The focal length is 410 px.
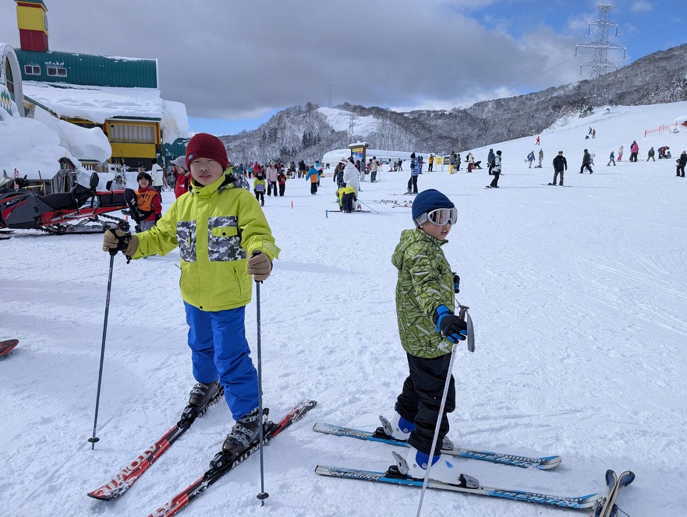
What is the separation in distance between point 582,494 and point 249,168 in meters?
53.0

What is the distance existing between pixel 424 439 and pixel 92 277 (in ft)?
19.4

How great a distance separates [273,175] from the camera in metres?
19.4

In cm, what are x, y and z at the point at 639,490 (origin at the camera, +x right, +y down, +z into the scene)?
(161, 126, 221)

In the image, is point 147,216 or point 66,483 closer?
point 66,483

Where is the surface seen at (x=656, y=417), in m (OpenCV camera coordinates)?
(2.17, 1.11, 2.83)

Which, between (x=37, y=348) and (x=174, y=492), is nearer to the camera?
(x=174, y=492)

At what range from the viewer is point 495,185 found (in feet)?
61.5

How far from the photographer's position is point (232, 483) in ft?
7.34

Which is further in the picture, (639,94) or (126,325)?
(639,94)

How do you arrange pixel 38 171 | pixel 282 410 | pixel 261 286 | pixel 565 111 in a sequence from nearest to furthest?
pixel 282 410 < pixel 261 286 < pixel 38 171 < pixel 565 111

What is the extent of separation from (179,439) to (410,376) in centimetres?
152

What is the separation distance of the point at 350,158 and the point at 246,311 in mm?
12110

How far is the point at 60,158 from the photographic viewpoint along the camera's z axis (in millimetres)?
14773

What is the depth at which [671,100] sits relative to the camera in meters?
59.0

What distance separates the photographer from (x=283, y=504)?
2100 mm

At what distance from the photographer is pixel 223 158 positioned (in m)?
2.49

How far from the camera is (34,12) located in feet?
103

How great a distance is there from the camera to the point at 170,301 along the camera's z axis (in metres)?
5.24

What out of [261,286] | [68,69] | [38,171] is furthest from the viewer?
[68,69]

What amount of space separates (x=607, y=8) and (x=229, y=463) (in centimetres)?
9247

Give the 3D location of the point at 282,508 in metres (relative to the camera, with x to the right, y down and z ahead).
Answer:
(-0.31, 1.28, 2.08)

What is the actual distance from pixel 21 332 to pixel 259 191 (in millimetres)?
12251
